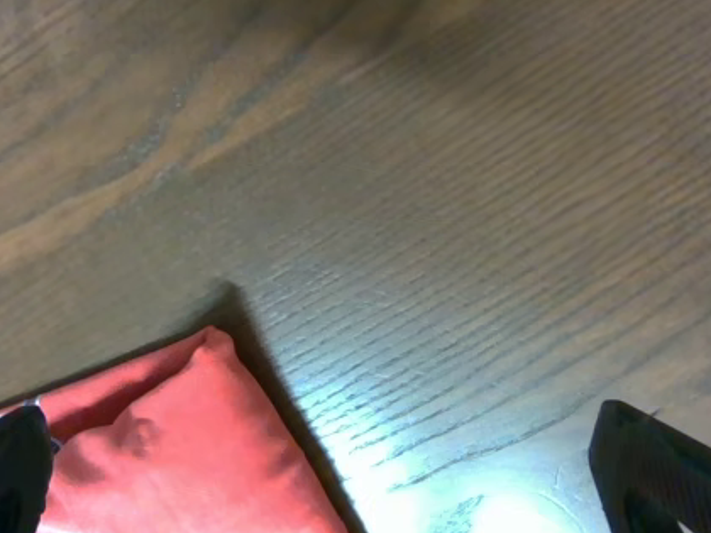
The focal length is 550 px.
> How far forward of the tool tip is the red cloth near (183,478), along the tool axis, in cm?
10
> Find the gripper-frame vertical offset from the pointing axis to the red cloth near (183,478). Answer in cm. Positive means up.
-12
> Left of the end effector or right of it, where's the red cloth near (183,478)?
left
